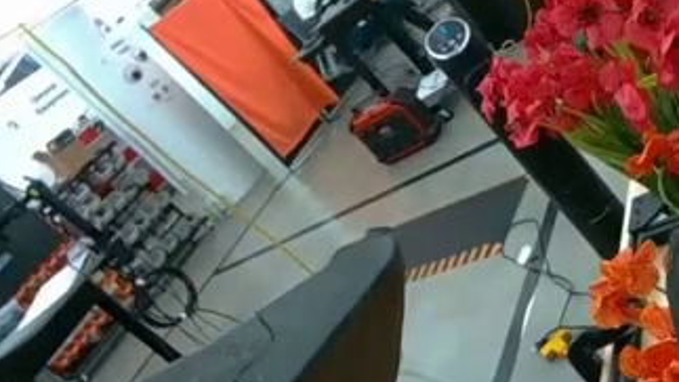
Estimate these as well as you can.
How do the spot at (337,124) and the spot at (331,322) compare, which is closer to the camera?
Answer:
spot at (331,322)
depth of the spot at (160,150)
In m, please.
Answer:
6.08
How much larger is the depth of the spot at (301,202) than that of the spot at (156,332) (m)?
Answer:
1.55
Find the distance between the spot at (143,227) and the camera. In m, please.
Answer:
6.22
How far does the camera sit from the spot at (471,156) (m)?
Answer:
3.53
distance the spot at (143,227) and the spot at (471,156)
In m, please.
Answer:
3.57
